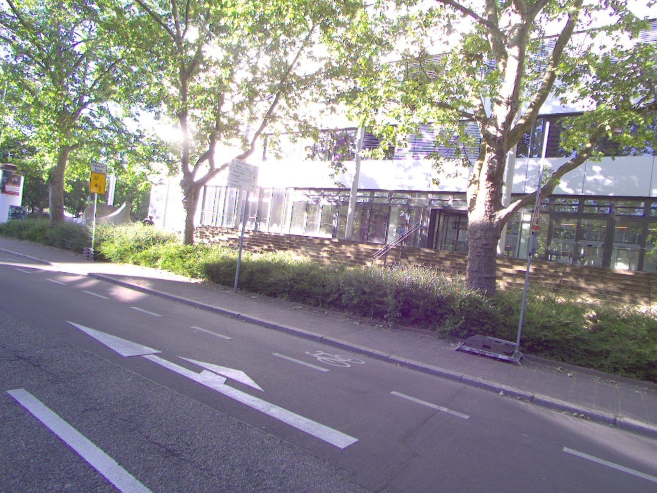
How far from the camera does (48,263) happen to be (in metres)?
14.1

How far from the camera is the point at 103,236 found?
53.7 ft

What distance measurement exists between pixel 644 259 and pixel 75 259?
75.7 feet

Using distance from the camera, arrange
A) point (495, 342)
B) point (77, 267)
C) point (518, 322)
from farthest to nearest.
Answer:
point (77, 267) > point (518, 322) > point (495, 342)

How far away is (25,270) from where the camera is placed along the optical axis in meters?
12.0

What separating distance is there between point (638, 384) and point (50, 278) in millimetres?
13088

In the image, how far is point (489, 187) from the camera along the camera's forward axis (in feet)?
27.6

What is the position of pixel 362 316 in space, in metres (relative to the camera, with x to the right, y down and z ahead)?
(0.79, 1.56, 9.33)

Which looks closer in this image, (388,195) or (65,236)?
(65,236)

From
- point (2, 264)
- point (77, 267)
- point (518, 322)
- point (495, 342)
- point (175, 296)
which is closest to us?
point (495, 342)

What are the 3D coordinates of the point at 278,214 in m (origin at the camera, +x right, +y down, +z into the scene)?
(-4.86, -2.97, 40.17)

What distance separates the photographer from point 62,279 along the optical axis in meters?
11.1

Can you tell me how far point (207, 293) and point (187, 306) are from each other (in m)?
1.57

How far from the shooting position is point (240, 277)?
11918mm

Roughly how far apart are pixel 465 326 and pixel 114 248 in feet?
42.2

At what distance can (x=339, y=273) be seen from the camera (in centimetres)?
1106

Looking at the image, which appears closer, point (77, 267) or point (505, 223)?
point (505, 223)

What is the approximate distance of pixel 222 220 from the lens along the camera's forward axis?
32.4 meters

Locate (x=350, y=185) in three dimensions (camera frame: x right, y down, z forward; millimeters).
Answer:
(1436, -3668, 25234)

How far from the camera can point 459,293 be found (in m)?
8.28

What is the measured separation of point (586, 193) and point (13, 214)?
30.0 m

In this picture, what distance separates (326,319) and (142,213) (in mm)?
52107

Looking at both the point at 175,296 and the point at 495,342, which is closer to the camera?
the point at 495,342
